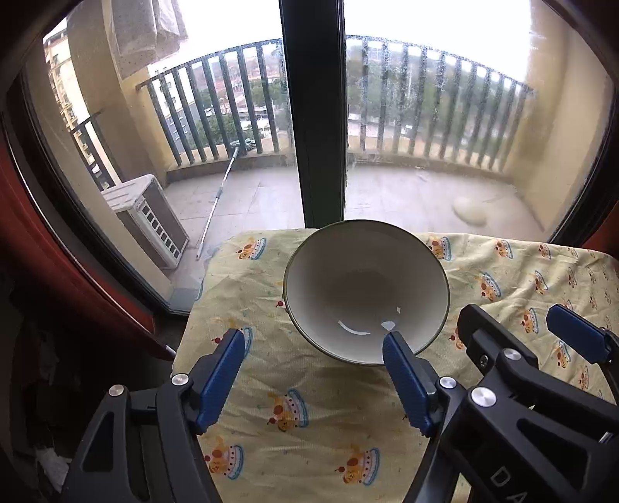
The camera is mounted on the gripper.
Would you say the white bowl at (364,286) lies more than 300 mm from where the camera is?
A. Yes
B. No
B
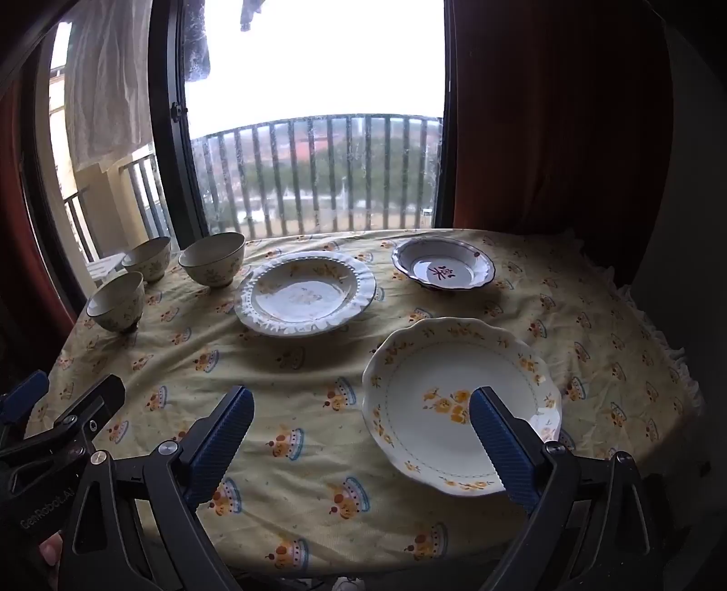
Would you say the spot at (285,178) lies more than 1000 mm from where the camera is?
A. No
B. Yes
A
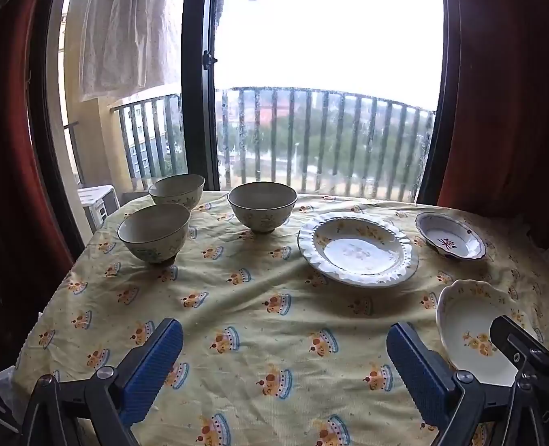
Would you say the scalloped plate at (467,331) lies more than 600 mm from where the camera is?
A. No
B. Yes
A
